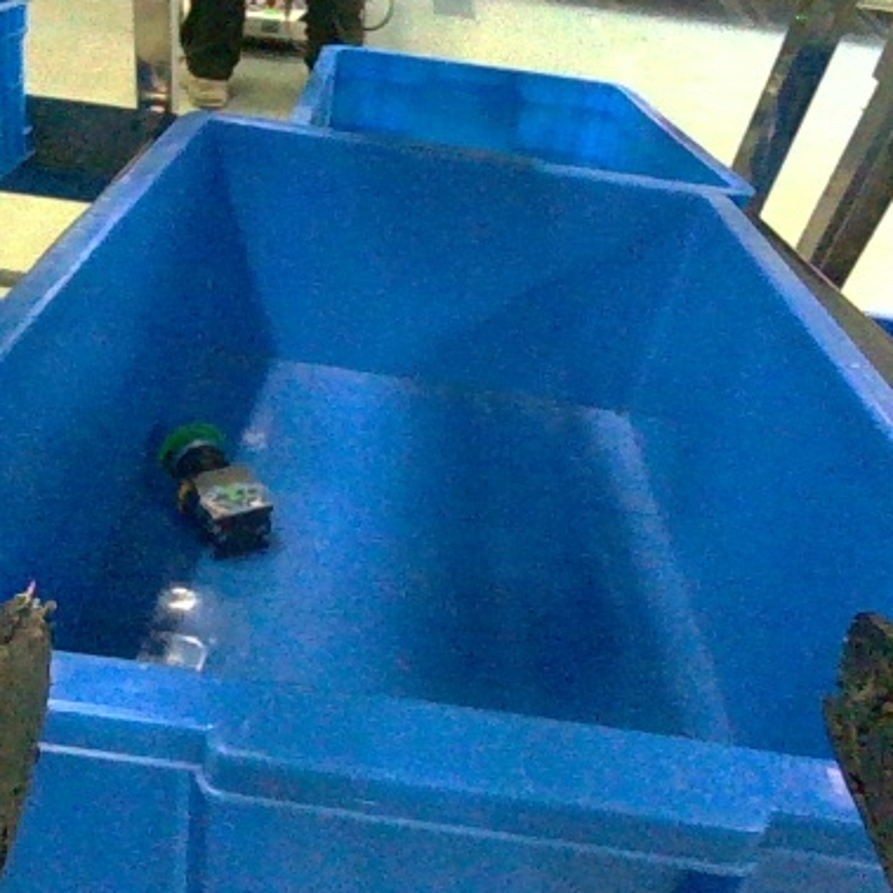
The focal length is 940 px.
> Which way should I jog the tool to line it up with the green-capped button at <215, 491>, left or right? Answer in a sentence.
Relative to my fingers, the green-capped button at <215, 491> is on my left.
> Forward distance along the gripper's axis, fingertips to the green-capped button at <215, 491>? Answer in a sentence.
The fingertips would draw even with the green-capped button at <215, 491> after a forward move of 13 inches.
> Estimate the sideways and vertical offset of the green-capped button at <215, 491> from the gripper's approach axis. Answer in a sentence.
To center the green-capped button at <215, 491> on the tool axis, the gripper moves 4 inches left and 8 inches down.
